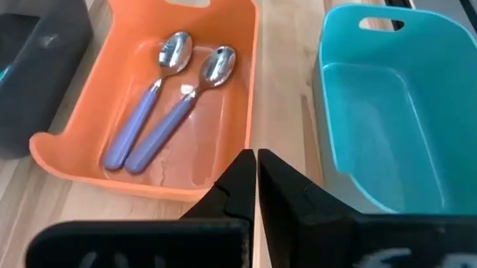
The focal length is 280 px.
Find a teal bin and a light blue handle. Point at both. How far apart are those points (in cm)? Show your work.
Teal bin: at (408, 86), depth ≈ 32.4 cm
Light blue handle: at (140, 158), depth ≈ 25.4 cm
Offset in the image plane ≈ 29.7 cm
Depth offset = 32.4 − 25.4 = 7.0 cm
Straight-line distance = √(offset in the image plane² + depth offset²) = √(29.7² + 7.0²) = 30.5 cm
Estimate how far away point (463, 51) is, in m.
0.270
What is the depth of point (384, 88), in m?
0.325
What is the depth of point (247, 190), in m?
0.070
